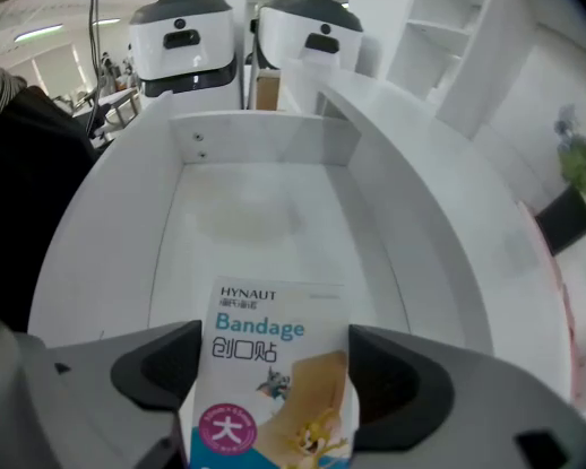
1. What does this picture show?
A gripper holds a box of bandages with cartoon characters on it over an empty white drawer, with white machines in the background.
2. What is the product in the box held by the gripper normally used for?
It is used to cover and protect small cuts and wounds.
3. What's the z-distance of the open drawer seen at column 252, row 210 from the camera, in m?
0.210
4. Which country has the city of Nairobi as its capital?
Nairobi is the capital of Kenya.
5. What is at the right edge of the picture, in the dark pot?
A green plant
